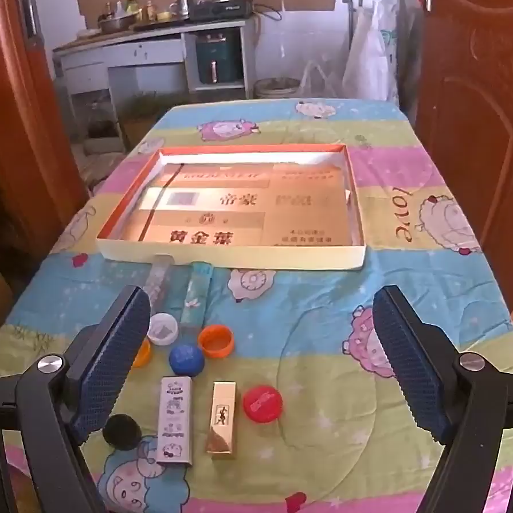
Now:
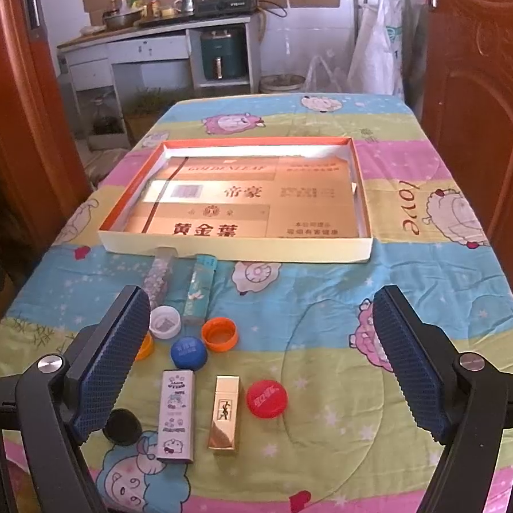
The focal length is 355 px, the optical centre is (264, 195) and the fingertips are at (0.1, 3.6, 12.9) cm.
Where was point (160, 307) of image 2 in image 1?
[158, 314]
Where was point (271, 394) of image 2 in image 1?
[267, 400]
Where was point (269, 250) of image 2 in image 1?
[264, 258]
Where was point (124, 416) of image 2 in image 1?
[124, 422]
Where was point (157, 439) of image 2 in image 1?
[157, 443]
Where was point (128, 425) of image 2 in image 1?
[128, 430]
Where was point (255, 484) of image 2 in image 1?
[252, 486]
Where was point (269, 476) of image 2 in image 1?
[265, 479]
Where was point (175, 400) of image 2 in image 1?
[174, 406]
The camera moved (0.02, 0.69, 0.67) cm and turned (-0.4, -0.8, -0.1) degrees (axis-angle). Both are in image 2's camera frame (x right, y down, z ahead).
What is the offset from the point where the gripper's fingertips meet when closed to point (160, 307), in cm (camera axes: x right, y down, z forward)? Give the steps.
Same point in image 1: (158, 314)
Lens distortion: too large to triangulate
Depth ≈ 30.3 cm
Right of the camera ≈ -9.5 cm
Down from the camera ≈ 10.2 cm
Offset = (right, down, depth) − fingertips = (-9.5, 10.2, 30.3) − (0.1, 3.6, 12.9) = (-9.6, 6.6, 17.4) cm
Between the fingers? no
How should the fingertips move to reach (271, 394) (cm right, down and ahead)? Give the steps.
Same point in image 1: (267, 400)
Lens distortion: too large to triangulate
Depth ≈ 22.7 cm
Right of the camera ≈ 0.5 cm
Down from the camera ≈ 14.4 cm
Offset = (right, down, depth) − fingertips = (0.5, 14.4, 22.7) − (0.1, 3.6, 12.9) = (0.4, 10.8, 9.8) cm
Between the fingers? no
